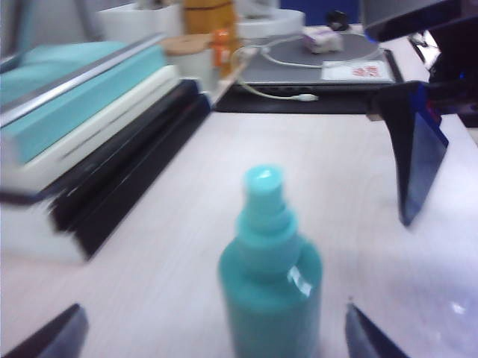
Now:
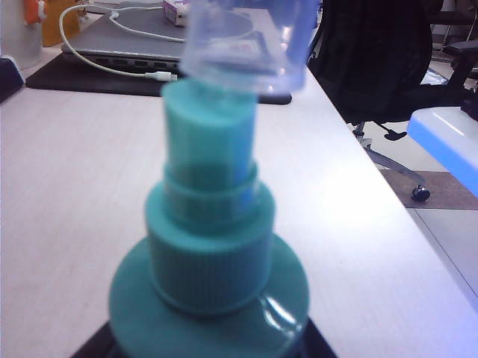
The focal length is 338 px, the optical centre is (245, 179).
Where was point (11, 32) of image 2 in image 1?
[204, 74]
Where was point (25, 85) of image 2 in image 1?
[212, 110]
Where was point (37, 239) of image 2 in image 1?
[242, 203]
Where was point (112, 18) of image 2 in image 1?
[265, 53]
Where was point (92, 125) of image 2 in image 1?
[260, 136]
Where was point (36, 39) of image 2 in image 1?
[217, 76]
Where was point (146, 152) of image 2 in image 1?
[298, 154]
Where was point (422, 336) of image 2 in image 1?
out of view
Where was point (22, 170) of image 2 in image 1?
[225, 165]
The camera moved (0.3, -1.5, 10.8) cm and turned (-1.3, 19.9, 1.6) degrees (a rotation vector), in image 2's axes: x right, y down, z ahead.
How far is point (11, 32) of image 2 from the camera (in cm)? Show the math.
In image 1: (204, 74)
Lens distortion: small
With the camera's turn undone = (204, 74) rotated by (1.3, -19.9, -1.6) degrees = (70, 56)
Parallax in x = 70 - 11 = 59 px
Pixels from centre = 70 - 245 = -175 px
Depth = (focal length * move right - pixels from centre * move ahead) / parallax = (338 * 0.3 - (-175) * 10.8) / 59 = (101.4 - (-1890)) / 59 = 1991.4 / 59 = 33.8 cm
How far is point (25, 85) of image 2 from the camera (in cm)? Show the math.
In image 1: (212, 110)
Lens distortion: small
With the camera's turn undone = (212, 110) rotated by (1.3, -19.9, -1.6) degrees = (81, 97)
Parallax in x = 81 - 25 = 56 px
Pixels from centre = 81 - 245 = -164 px
Depth = (focal length * move right - pixels from centre * move ahead) / parallax = (338 * 0.3 - (-164) * 10.8) / 56 = (101.4 - (-1771.2)) / 56 = 1872.6 / 56 = 33.4 cm
